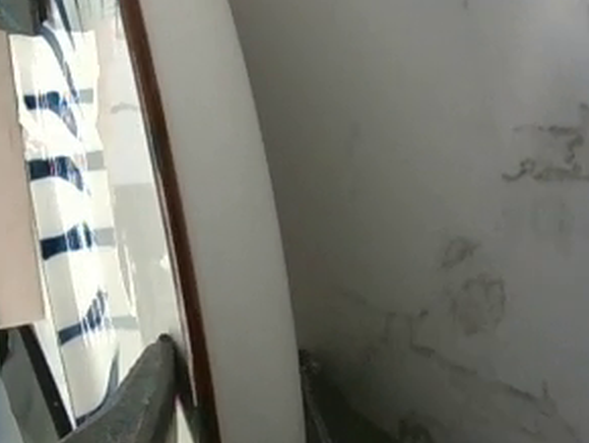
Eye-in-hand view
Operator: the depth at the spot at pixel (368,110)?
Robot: It's about 11.6 centimetres away.
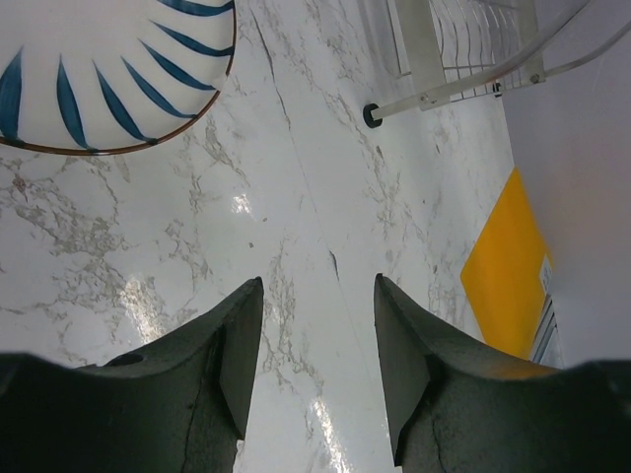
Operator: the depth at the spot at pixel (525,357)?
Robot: It's about 62.3 centimetres away.
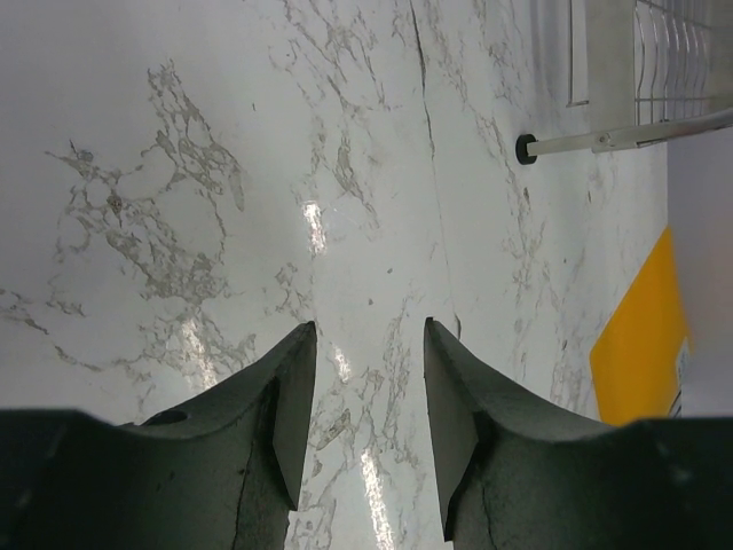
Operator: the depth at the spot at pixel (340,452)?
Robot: It's about 24.6 centimetres away.
